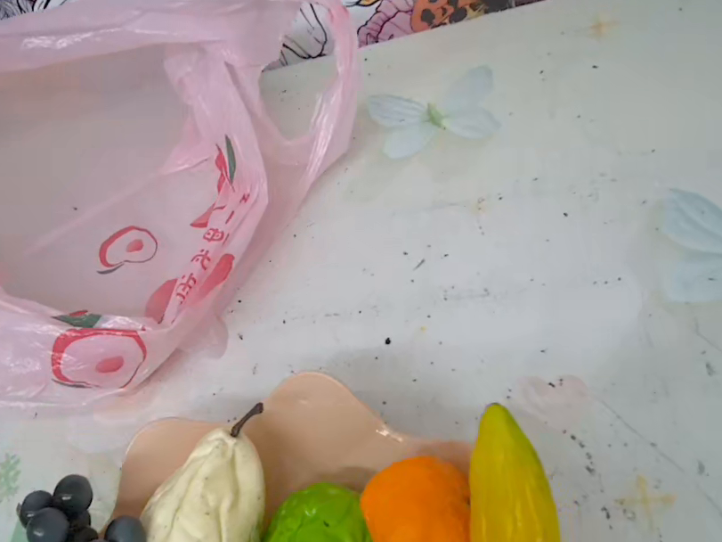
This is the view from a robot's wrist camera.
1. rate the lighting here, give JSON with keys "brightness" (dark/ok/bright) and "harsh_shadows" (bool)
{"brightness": "ok", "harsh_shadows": false}
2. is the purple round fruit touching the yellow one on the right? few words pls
No purple one there, it's orange
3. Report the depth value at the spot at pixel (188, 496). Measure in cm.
26.0
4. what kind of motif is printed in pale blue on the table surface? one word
Flowers
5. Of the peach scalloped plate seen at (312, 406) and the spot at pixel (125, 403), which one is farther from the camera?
spot at pixel (125, 403)
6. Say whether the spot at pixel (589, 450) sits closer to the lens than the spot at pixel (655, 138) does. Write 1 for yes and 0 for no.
1
